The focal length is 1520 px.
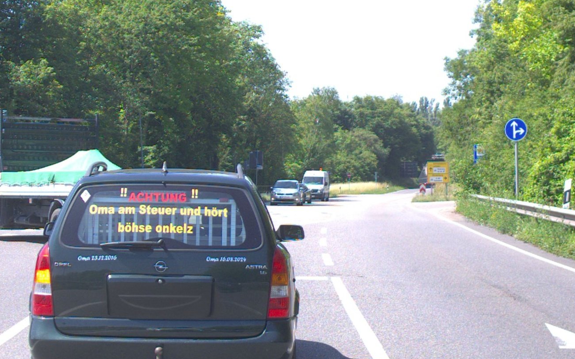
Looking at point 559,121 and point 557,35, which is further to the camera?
point 557,35

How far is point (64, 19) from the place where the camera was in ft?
244

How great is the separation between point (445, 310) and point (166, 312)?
24.8 ft

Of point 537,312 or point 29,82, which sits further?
point 29,82

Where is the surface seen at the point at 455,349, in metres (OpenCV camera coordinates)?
(1.37, 1.38, 12.51)

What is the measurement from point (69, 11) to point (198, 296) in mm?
65549

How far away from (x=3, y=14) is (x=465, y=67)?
23.7m

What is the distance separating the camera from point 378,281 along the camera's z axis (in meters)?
19.7

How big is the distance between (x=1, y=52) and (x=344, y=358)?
59547 mm

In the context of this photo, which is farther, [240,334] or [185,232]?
[185,232]

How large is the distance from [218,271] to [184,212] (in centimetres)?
96

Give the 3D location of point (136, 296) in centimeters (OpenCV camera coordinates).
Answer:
(-87, 67, 878)

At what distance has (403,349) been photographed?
41.3 ft

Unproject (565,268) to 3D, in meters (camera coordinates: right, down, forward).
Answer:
(4.09, 1.31, 22.55)

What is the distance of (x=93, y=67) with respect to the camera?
77542 mm

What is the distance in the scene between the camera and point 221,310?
8713mm

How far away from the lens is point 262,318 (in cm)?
880

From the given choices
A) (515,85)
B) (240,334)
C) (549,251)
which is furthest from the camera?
(515,85)

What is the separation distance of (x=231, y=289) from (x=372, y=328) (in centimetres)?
542

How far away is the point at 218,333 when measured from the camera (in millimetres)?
8681

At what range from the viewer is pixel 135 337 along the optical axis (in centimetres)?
866

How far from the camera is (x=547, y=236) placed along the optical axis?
100ft

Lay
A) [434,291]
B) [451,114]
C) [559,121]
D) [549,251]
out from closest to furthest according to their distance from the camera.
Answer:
[434,291], [549,251], [559,121], [451,114]
